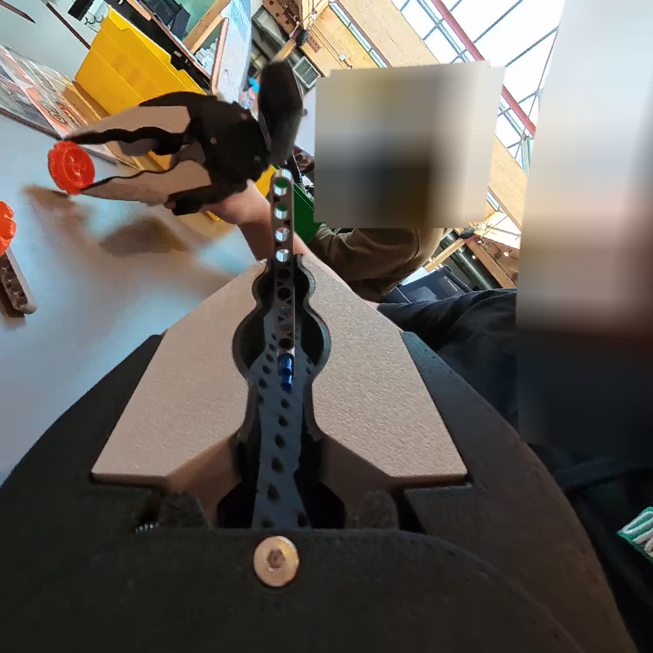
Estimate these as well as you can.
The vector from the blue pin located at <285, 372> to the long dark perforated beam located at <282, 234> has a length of 5.6 centimetres.
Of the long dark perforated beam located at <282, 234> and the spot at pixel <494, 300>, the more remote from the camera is the spot at pixel <494, 300>.
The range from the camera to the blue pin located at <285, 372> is 15.4 centimetres.
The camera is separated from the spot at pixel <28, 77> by 34.3 centimetres.
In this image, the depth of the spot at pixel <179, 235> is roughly 39.7 centimetres.
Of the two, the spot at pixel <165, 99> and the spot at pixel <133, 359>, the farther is the spot at pixel <165, 99>.
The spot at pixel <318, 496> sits 24.6 centimetres from the camera.
